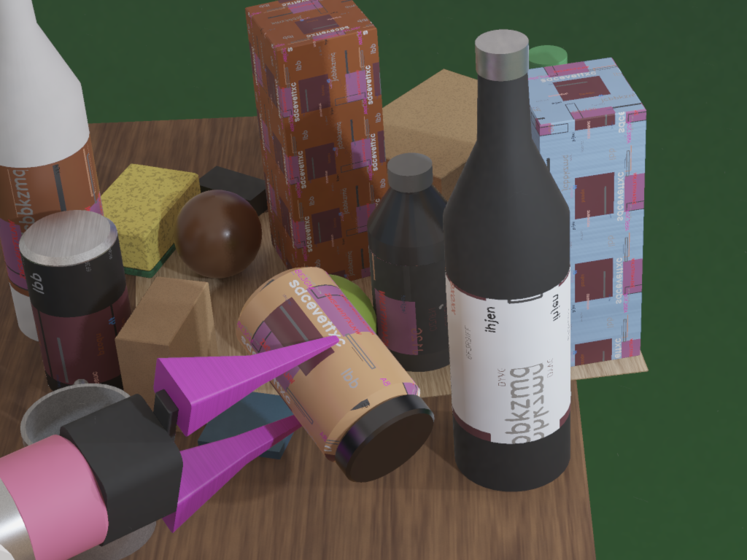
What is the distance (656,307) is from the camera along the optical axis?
9.440ft

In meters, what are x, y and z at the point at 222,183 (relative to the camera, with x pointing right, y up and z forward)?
(-0.122, 0.078, 1.451)

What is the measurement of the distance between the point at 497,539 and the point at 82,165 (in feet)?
1.29

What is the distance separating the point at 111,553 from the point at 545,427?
0.28 m

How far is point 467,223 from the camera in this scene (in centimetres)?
105.4

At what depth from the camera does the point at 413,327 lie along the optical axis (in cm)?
123.9

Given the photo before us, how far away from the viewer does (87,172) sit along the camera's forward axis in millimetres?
1263

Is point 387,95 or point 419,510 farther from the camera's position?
point 387,95

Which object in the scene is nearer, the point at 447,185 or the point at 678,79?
the point at 447,185

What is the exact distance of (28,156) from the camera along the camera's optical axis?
4.028 ft

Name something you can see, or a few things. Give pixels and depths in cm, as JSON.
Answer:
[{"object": "bottle", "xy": [508, 289], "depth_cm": 106.3}, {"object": "can", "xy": [76, 296], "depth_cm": 120.1}]

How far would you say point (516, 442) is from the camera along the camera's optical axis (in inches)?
44.45

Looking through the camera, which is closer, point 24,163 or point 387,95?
point 24,163

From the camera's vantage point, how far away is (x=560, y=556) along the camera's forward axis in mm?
1101

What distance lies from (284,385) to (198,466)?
0.07 meters

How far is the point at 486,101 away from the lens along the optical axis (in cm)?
102.3

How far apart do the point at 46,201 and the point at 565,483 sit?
40.6 centimetres

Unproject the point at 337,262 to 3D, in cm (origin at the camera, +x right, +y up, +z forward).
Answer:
(-2.7, 1.3, 134.5)
